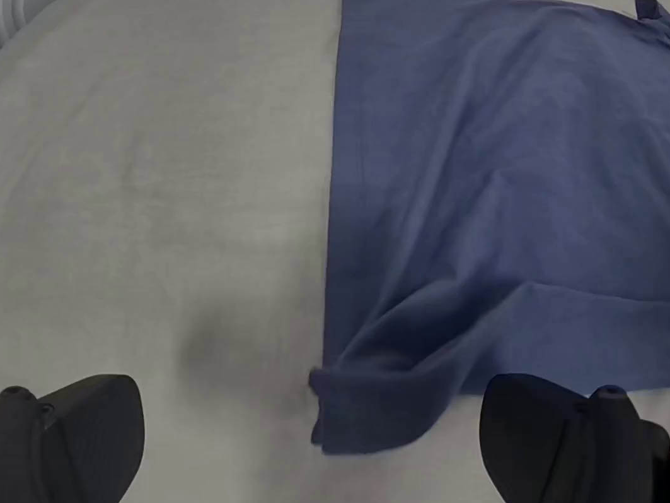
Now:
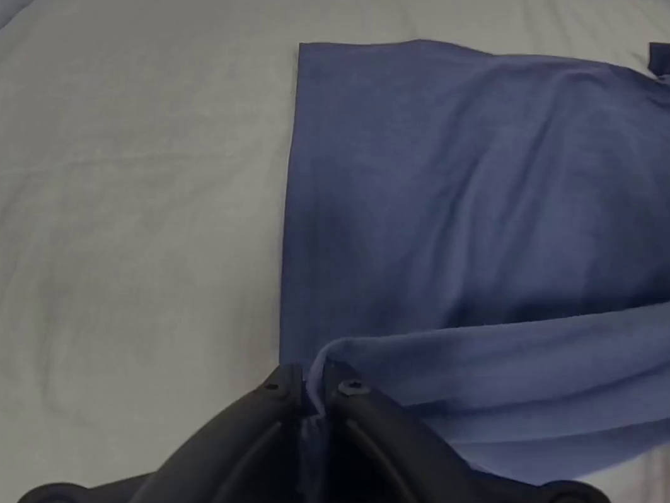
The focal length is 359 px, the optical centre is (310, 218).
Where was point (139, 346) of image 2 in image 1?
[220, 139]
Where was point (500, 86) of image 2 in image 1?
[498, 11]
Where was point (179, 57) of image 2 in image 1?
out of view
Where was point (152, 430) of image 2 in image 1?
[224, 190]
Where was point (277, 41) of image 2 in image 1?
out of view
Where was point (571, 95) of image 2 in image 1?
[558, 22]
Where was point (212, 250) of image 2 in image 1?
[282, 85]
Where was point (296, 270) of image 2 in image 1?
[346, 91]
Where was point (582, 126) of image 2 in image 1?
[566, 39]
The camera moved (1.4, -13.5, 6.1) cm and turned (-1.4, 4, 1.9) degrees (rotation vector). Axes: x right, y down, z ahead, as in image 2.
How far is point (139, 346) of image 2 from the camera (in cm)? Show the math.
Match in image 1: (220, 139)
Lens distortion: too large to triangulate
Estimated depth ≈ 18.5 cm
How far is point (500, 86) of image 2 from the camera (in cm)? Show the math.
Match in image 1: (498, 11)
Lens distortion: too large to triangulate
Estimated depth ≈ 28.4 cm
